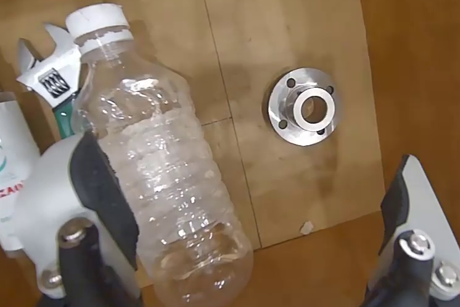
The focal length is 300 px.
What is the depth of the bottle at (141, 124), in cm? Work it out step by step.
True size ≈ 18.9 cm
Edges: (87, 7), (225, 304)
Apparent size = √((225 - 87)² + (304 - 7)²) = 327 px
Distance from the camera = focal length · true size / apparent size = 300 · 18.9 / 327 = 17.3 cm
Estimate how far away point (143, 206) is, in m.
0.159
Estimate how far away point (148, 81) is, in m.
0.157
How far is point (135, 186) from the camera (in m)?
0.157
